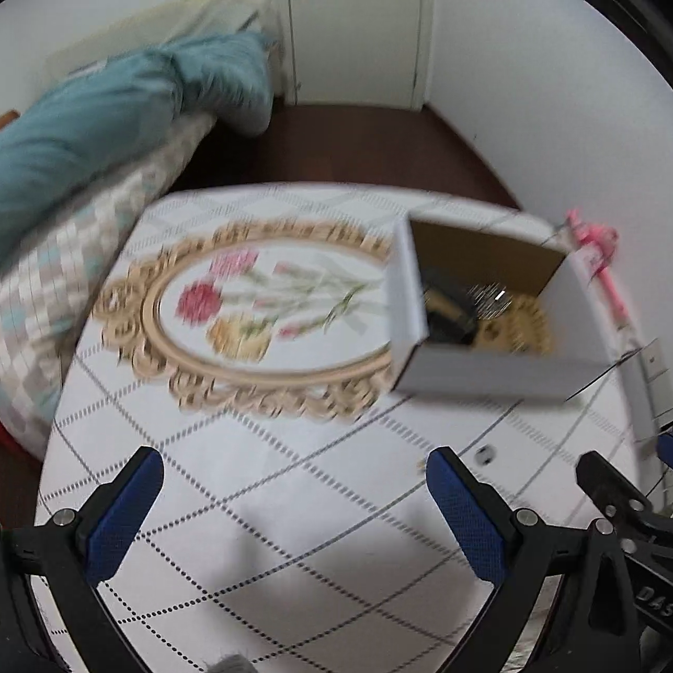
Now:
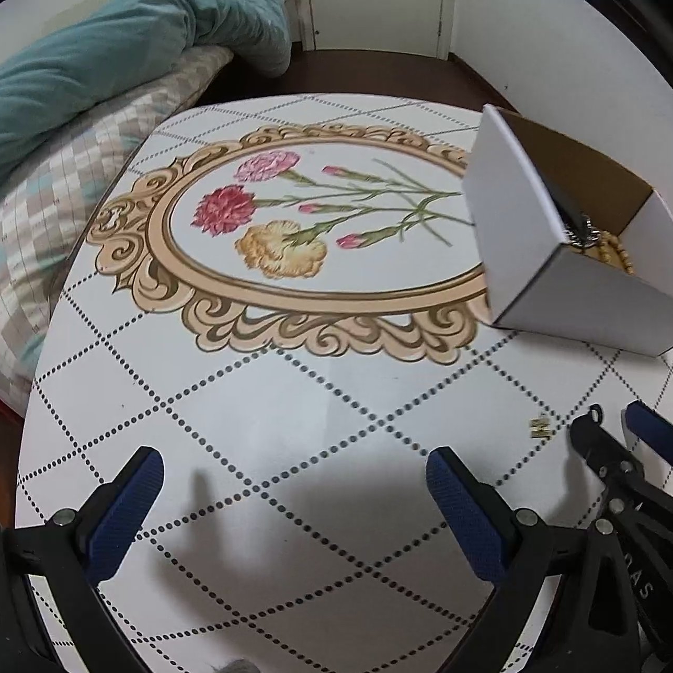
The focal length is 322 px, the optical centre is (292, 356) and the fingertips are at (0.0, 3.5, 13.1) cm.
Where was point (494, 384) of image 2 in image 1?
[387, 436]
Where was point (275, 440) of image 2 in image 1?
[230, 474]
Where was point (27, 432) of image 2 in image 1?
[48, 464]
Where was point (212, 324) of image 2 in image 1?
[190, 392]
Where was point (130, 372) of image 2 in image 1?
[132, 422]
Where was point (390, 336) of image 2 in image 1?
[311, 401]
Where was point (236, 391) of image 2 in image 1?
[206, 441]
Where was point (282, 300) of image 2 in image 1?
[238, 377]
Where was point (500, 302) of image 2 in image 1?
[395, 375]
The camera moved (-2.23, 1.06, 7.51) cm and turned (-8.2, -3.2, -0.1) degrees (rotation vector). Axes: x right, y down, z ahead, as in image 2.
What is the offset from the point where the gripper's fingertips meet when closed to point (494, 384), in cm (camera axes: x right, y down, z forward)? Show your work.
Same point in image 1: (387, 436)
Lens distortion: too large to triangulate
Depth ≈ 13.8 cm
Right of the camera ≈ 10.1 cm
Down from the camera ≈ 1.4 cm
Offset = (right, down, depth) − fingertips = (10.1, 1.4, 13.8) − (0.0, 3.5, 13.1) = (10.1, -2.1, 0.7) cm
Between the fingers? no
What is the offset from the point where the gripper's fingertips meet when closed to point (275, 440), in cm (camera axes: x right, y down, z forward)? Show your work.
Same point in image 1: (230, 474)
Lens distortion: too large to triangulate
Depth ≈ 14.1 cm
Right of the camera = (x − centre x) × depth / focal length = (275 − 292) × 14.1 / 322 = -0.7 cm
Down from the camera = (y − centre y) × depth / focal length = (440 − 356) × 14.1 / 322 = 3.7 cm
Offset = (right, down, depth) − fingertips = (-0.7, 3.7, 14.1) − (0.0, 3.5, 13.1) = (-0.7, 0.2, 1.0) cm
Between the fingers? maybe
